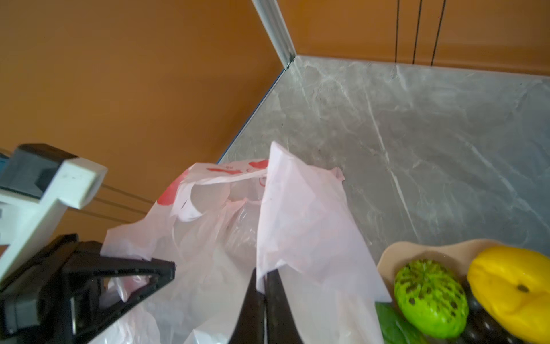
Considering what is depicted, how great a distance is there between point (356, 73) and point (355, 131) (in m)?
0.165

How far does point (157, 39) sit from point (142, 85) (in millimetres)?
102

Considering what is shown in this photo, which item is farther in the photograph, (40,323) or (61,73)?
(61,73)

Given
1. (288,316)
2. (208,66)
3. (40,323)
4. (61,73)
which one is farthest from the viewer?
(208,66)

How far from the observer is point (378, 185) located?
356 mm

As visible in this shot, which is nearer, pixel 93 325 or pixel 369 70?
pixel 93 325

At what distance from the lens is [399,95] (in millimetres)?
410

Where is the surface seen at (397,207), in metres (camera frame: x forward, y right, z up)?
(0.327, 0.220, -0.066)

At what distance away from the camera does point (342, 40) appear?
1.691 ft

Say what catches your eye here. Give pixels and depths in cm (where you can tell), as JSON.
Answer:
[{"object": "peach scalloped bowl", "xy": [417, 247], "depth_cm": 24.8}, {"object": "bumpy green ball", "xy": [428, 291], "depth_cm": 20.9}, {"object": "yellow fruit", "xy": [512, 289]}]

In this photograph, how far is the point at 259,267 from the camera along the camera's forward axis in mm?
88

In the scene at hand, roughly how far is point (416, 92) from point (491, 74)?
0.109 m

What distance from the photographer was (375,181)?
361mm

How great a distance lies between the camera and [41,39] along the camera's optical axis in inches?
13.03

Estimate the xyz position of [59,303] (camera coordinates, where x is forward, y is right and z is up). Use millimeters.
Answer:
(139, -151, -93)

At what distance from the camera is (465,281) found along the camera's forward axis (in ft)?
0.755

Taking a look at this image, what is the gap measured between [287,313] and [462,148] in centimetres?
41.1

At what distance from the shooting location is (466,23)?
33.5 centimetres
